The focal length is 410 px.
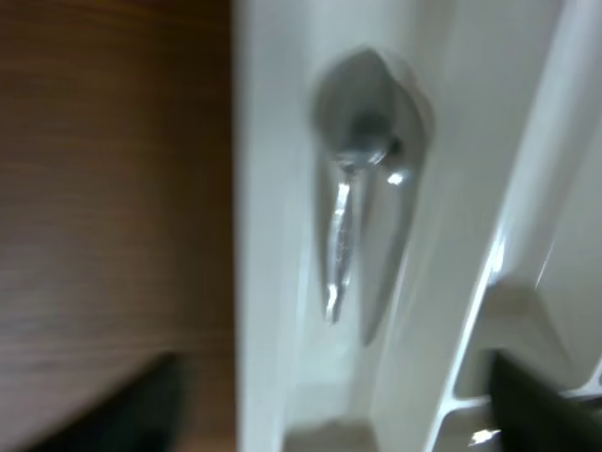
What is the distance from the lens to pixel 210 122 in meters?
0.17

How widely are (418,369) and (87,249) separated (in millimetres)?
165

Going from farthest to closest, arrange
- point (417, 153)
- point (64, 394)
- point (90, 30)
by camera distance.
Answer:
point (64, 394) > point (417, 153) > point (90, 30)

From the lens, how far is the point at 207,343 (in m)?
0.22

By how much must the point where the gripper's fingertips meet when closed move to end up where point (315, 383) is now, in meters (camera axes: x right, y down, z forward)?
(0.001, 0.058, 0.144)

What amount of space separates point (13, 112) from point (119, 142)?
1.45 inches

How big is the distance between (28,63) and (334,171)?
0.392ft

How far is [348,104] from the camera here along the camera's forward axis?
16.5 centimetres

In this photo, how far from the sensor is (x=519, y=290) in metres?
0.22

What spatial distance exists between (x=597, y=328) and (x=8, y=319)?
28.1cm

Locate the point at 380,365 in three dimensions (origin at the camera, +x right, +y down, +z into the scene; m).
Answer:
(0.047, 0.082, 0.235)

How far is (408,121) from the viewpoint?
0.17 m

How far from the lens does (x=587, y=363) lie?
19.2 centimetres

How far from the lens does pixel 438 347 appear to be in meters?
0.18

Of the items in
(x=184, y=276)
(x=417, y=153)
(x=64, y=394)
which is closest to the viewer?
(x=417, y=153)

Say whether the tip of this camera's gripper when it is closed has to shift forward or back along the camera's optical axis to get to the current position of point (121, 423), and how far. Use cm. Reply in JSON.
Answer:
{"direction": "back", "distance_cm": 2.7}

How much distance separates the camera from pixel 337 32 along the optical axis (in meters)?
0.16

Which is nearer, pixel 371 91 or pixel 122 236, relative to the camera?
pixel 371 91

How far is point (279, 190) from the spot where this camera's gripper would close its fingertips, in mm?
62

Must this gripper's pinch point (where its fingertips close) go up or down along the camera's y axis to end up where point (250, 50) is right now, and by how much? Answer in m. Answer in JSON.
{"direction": "up", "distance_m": 0.083}

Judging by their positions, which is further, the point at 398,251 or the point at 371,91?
the point at 398,251

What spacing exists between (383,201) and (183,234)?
0.09 m

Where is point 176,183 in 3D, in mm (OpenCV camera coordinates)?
(-52, -18, 178)

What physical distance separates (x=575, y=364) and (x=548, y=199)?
0.09 metres

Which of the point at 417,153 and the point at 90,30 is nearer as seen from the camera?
the point at 90,30

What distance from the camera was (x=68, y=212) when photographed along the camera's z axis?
0.589 ft

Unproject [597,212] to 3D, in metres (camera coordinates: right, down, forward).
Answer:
(0.141, -0.006, 0.181)
